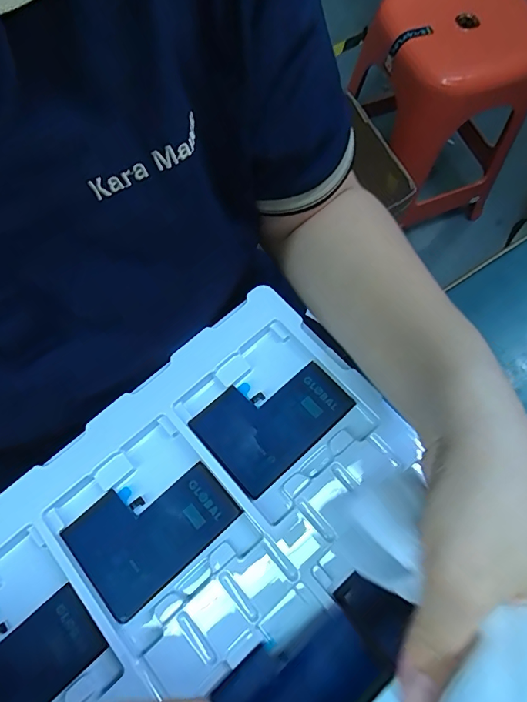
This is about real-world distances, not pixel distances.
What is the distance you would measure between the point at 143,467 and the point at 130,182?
0.17 meters

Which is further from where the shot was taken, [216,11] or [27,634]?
[27,634]

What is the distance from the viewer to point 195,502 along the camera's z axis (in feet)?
0.87

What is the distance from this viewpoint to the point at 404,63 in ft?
2.69

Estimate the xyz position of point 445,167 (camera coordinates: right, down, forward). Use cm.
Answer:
(54.0, -54.4, 127.2)

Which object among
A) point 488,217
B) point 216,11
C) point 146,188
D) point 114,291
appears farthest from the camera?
point 488,217

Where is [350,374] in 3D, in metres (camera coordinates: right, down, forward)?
(0.059, 0.016, 0.289)

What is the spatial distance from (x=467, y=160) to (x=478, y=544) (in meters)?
1.30

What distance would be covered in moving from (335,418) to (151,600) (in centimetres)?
15.4

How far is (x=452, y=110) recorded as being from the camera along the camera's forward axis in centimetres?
79.5

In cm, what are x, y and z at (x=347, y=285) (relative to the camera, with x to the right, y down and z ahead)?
(5.2, -4.0, 26.6)

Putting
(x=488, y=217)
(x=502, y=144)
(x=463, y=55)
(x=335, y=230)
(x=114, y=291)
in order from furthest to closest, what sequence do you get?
(x=488, y=217) > (x=502, y=144) > (x=463, y=55) > (x=335, y=230) > (x=114, y=291)

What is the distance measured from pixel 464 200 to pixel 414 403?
112.2 centimetres

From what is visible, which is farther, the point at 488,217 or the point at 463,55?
the point at 488,217

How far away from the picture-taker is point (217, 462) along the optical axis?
0.891ft

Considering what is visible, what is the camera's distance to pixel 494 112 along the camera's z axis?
1036 millimetres

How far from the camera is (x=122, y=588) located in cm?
25.1

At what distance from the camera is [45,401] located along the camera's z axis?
26.6 cm

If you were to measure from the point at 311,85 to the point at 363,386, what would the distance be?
0.18m

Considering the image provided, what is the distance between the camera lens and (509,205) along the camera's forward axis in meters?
1.22

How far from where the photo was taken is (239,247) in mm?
298

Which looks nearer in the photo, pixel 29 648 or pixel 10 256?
pixel 10 256

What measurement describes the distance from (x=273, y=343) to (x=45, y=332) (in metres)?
0.15
